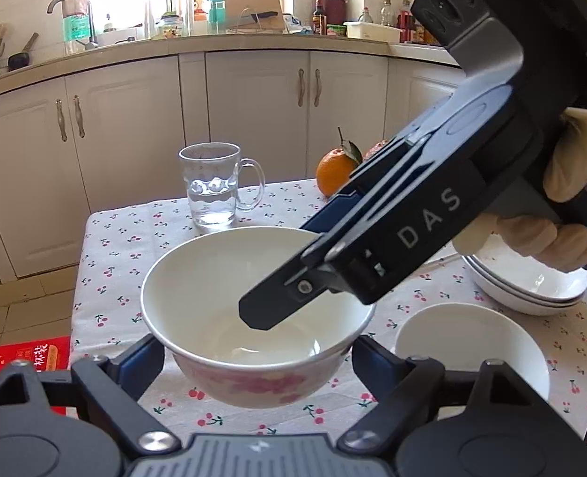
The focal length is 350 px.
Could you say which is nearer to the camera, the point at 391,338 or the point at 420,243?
the point at 420,243

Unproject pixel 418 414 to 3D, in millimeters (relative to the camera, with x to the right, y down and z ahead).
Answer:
(31, 42, 72)

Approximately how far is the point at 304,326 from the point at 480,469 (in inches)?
5.50

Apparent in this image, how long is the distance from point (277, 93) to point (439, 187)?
3.959ft

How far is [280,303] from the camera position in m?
0.13

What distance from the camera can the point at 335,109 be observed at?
130.5cm

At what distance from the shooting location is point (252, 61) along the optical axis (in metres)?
1.08

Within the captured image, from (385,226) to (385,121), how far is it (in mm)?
1478

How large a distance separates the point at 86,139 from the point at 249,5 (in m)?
0.97

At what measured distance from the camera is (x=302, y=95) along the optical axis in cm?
121.8

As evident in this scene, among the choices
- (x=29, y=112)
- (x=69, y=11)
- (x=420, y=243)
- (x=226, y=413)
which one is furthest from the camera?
(x=69, y=11)

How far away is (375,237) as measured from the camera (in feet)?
0.28

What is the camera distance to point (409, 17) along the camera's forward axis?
1.38 metres

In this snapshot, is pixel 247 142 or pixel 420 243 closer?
pixel 420 243

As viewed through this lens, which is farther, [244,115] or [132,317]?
[244,115]

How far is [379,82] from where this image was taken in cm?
132.0

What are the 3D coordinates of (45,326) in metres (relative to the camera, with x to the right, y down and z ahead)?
(-0.877, 0.309, 0.983)

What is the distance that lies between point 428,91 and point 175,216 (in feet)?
3.58

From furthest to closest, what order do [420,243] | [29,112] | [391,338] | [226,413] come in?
[29,112]
[391,338]
[226,413]
[420,243]

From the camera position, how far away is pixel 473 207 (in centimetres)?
8.2

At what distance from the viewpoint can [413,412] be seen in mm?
69

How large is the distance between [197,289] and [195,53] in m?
1.05

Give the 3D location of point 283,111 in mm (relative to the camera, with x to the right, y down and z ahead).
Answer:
(-29, -465, 1223)
